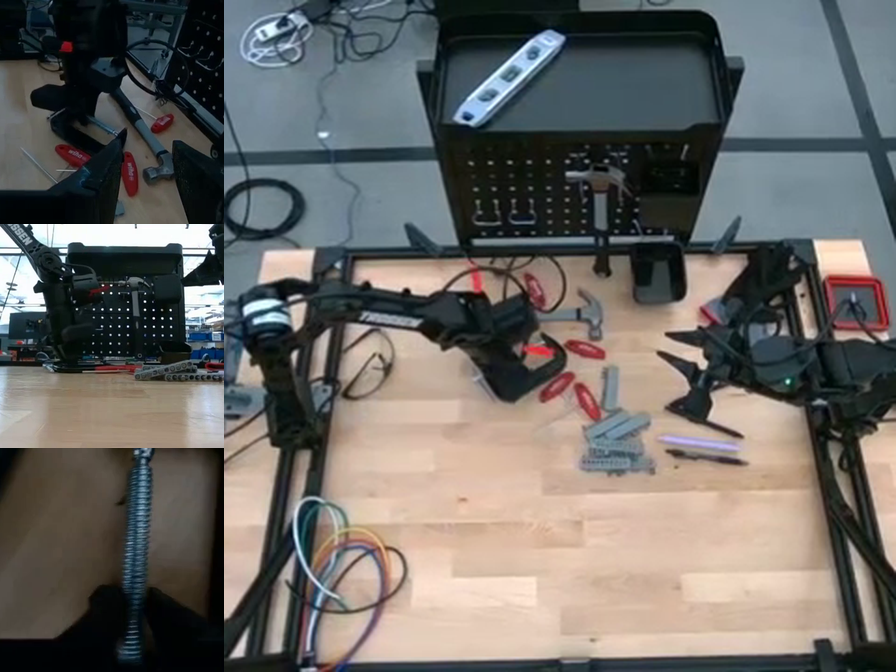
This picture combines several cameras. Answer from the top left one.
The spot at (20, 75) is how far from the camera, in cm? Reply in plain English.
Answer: The distance from the camera to the spot at (20, 75) is 53.5 cm.
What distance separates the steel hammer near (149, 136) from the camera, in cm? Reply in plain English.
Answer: The distance between the lens and the steel hammer near (149, 136) is 38.7 cm.
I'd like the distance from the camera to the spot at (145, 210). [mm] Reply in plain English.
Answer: From where the picture was taken, the spot at (145, 210) is about 286 mm away.
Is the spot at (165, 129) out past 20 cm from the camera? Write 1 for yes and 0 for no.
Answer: 1
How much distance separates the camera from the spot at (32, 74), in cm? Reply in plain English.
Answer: The distance from the camera to the spot at (32, 74) is 54.7 cm.
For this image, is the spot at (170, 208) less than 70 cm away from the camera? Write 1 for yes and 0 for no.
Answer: 1
